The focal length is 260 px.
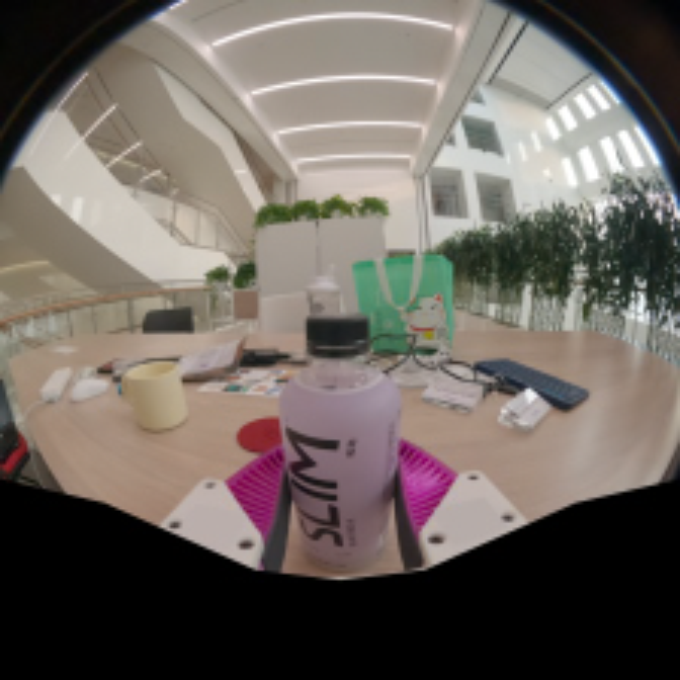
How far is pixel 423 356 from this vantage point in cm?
62.2

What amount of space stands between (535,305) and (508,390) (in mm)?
3090

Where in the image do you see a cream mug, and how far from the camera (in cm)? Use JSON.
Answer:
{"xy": [153, 393], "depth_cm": 29.6}

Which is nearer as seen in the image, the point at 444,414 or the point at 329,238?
the point at 444,414

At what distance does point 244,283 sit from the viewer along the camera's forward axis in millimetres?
3407

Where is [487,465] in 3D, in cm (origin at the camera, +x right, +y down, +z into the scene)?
(15.8, 13.8, 23.1)

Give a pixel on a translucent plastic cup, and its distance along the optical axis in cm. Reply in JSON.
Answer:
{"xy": [338, 462], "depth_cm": 9.3}

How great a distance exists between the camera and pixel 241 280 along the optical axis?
3402 mm

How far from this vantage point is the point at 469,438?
0.290 m

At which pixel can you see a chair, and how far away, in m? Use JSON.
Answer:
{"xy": [168, 320], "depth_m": 1.609}

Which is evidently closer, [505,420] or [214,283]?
[505,420]

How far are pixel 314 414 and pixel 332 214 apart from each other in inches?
132.55

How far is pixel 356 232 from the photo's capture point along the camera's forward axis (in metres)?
2.995

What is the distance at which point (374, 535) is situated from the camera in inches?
4.41

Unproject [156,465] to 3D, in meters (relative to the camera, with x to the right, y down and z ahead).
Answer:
(-0.219, 0.151, 0.226)

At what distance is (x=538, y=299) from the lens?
8.290 feet

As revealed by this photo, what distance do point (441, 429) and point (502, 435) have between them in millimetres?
86

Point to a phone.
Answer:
(529, 384)

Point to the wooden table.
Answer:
(578, 444)

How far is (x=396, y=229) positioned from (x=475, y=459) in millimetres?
7435

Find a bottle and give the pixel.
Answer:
(335,320)

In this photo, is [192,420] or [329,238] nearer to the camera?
[192,420]

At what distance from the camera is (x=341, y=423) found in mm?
91
